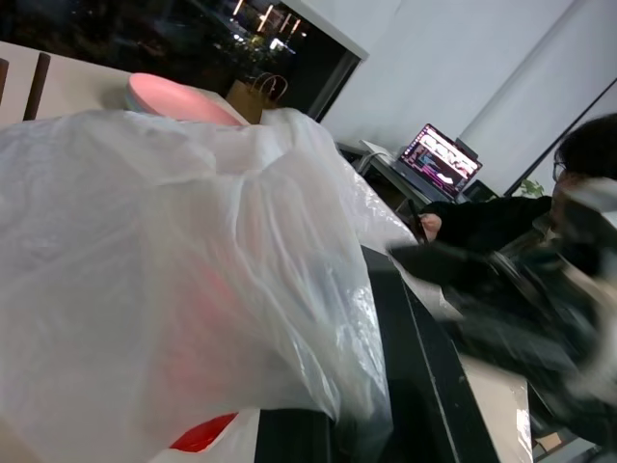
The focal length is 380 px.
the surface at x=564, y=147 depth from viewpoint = 88.5 centimeters
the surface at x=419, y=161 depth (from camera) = 159.8 centimeters
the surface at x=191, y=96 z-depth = 62.9 centimeters
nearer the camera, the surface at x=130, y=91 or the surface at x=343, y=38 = The surface at x=130, y=91
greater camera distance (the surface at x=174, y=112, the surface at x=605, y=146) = The surface at x=605, y=146
